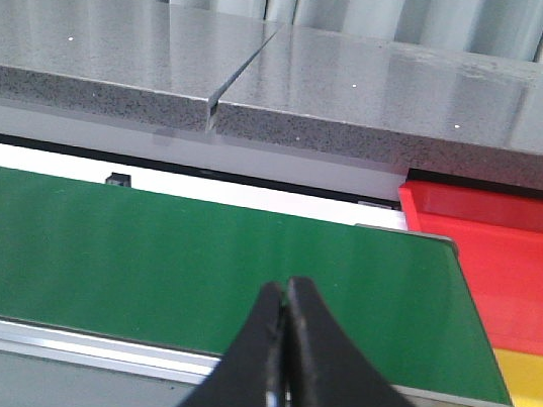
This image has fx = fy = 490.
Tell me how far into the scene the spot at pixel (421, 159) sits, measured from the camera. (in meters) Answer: 0.505
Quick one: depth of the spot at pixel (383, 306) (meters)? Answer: 0.292
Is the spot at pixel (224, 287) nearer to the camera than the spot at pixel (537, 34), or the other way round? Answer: spot at pixel (224, 287)
